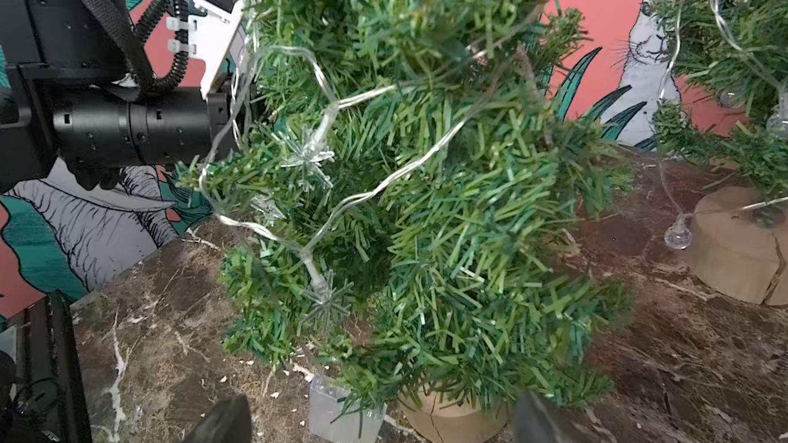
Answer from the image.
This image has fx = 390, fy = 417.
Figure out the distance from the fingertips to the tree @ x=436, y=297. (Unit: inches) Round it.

Estimated at 4 in.

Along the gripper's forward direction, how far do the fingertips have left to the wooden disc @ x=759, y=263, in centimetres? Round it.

Around 21 cm forward.

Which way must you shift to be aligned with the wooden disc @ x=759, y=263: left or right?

Confirmed: right.

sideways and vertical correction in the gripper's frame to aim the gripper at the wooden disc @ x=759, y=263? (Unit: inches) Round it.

It's 13 in right and 4 in down in the gripper's frame.

